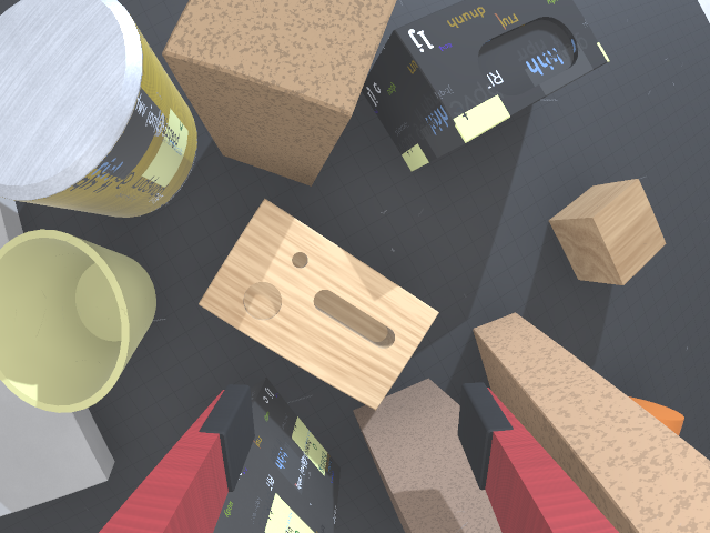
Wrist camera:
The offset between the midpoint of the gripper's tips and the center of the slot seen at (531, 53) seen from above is 158mm.
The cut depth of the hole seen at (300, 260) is 7mm.
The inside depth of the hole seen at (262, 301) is 3mm.
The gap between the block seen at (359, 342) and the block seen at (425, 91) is 58mm.
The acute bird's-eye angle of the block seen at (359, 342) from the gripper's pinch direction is 33°.
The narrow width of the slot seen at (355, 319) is 10mm.
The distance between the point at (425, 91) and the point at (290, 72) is 88mm.
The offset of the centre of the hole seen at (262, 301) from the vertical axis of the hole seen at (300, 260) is 24mm.
